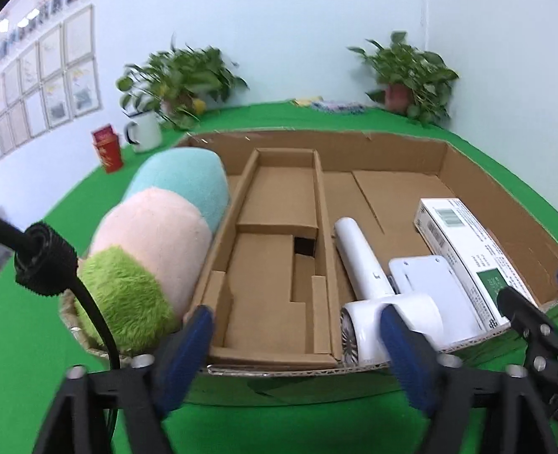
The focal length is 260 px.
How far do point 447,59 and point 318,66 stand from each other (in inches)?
19.79

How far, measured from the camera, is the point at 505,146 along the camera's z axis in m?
0.519

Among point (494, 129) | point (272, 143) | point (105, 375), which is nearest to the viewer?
point (105, 375)

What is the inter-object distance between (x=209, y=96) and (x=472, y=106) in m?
0.925

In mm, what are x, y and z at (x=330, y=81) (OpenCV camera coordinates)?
(187, -554, 854)

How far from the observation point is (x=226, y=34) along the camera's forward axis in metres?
0.721

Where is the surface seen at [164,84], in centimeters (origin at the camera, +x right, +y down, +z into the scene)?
(-33.1, -41.0, 60.7)

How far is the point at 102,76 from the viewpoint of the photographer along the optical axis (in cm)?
73.4

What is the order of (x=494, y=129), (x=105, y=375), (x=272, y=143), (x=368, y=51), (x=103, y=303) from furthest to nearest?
(x=368, y=51), (x=494, y=129), (x=272, y=143), (x=103, y=303), (x=105, y=375)

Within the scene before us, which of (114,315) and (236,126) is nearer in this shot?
(114,315)

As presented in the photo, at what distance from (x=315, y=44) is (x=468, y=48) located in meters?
0.554

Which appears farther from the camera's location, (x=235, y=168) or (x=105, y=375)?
(x=235, y=168)

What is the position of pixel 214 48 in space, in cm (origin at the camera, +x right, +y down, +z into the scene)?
(-23.9, -63.9, 74.5)

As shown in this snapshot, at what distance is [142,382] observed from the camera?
0.061 meters

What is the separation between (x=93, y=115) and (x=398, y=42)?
125.6 centimetres

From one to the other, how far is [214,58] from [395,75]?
61.4cm

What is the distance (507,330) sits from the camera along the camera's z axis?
0.114 m

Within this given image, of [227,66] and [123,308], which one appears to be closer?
[123,308]

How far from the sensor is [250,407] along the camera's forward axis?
0.476ft

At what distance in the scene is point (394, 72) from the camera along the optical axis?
2.313 feet

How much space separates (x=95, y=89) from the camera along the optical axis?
759 millimetres

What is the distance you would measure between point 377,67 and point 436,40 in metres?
0.307

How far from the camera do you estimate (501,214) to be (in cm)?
26.0
